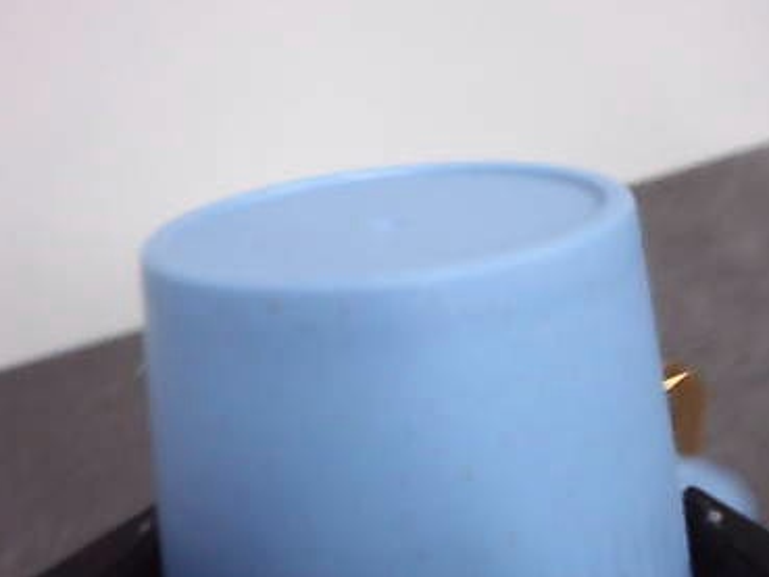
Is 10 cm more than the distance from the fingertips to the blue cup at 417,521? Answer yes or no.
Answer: Yes
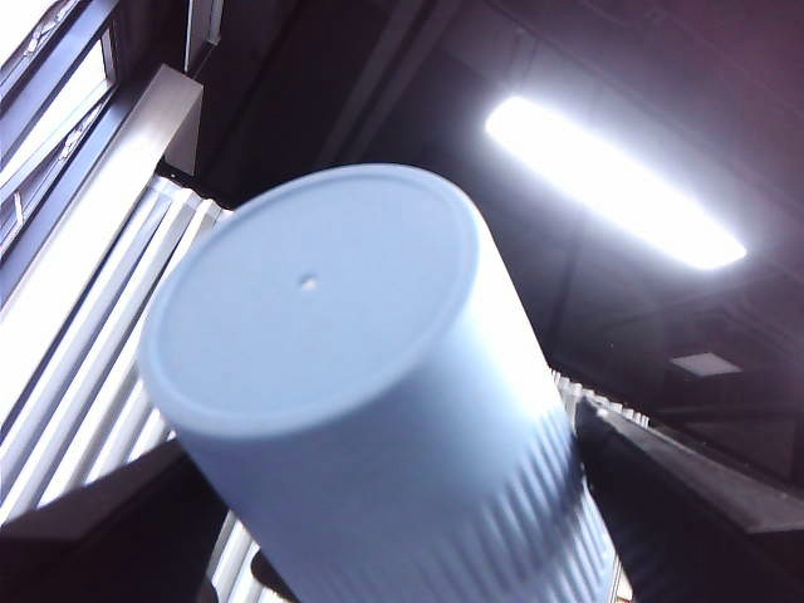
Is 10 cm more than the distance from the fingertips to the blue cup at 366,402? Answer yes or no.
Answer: Yes
